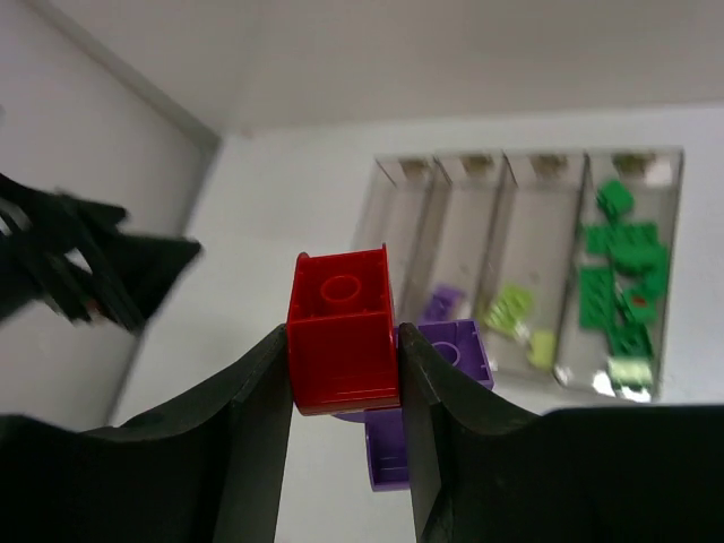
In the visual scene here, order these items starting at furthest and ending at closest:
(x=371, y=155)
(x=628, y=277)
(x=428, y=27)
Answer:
(x=371, y=155), (x=428, y=27), (x=628, y=277)

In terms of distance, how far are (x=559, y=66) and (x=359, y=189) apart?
0.287 meters

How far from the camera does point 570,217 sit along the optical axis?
0.482 metres

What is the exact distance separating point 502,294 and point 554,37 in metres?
0.256

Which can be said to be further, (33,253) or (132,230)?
(132,230)

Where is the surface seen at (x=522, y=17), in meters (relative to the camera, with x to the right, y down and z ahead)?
(0.148, -0.242, 0.416)

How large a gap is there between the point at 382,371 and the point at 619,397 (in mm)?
367

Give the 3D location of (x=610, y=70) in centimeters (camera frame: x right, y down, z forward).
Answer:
(24.9, -20.7, 44.8)

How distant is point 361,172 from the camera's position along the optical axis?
0.640m

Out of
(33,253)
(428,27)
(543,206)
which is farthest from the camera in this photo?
(543,206)

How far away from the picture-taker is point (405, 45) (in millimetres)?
491

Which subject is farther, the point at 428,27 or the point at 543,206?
the point at 543,206

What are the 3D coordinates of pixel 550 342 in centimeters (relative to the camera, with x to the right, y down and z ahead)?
(17.4, 6.3, 41.7)

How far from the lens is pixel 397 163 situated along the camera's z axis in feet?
1.832

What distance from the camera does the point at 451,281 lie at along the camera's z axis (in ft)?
1.705

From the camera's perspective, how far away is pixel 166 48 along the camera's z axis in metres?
0.614

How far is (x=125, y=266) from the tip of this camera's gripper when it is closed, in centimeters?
20.0

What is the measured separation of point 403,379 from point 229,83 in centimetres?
66.1

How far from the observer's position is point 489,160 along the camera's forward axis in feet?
1.650

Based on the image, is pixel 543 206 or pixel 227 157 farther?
pixel 227 157

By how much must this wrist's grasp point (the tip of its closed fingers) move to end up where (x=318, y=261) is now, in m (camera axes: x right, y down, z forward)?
(-0.010, -0.024, 0.003)

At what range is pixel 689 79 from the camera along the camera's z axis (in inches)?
17.06

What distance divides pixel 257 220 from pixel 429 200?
0.284m

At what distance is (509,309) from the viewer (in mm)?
455

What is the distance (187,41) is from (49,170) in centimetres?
29.2

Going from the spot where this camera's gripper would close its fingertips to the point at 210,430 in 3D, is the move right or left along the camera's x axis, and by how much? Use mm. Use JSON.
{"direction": "left", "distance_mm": 18}

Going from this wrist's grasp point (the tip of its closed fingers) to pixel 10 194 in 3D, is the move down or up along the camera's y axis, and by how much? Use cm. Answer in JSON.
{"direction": "up", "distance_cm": 6.3}
